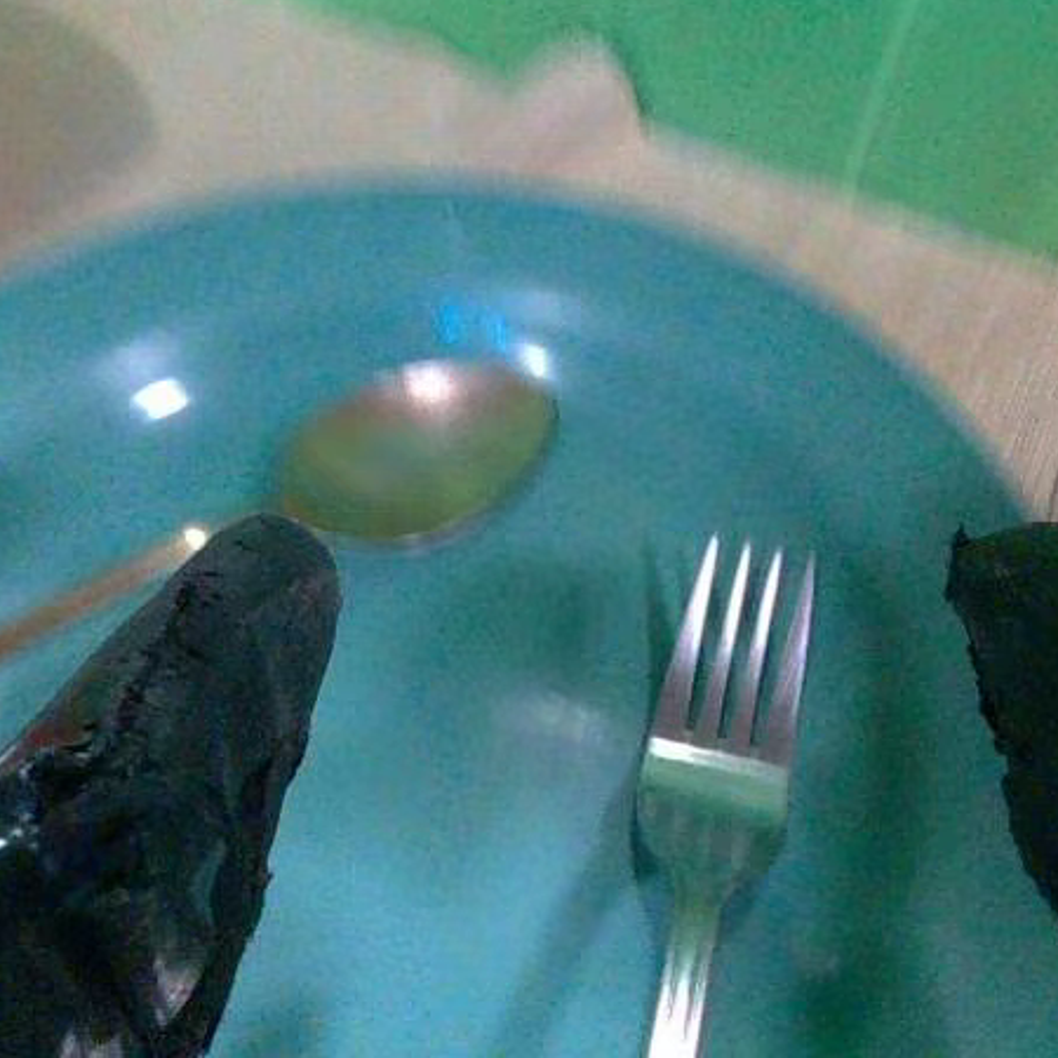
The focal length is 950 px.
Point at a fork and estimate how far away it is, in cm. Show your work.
Position in the image: (713, 777)
Edges: (637, 789), (785, 814)
Size in pixels = sqrt((785 - 637)^2 + (814 - 789)^2) = 150 px
Actual size ≈ 2.1 cm
Depth = focal length * actual size / size in pixels = 950 * 2.1 / 150 = 13.3 cm
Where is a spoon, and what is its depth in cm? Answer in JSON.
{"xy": [405, 459], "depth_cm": 17.7}
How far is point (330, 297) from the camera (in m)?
0.189
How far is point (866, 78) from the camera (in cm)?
21.8
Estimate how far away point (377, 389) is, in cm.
18.7
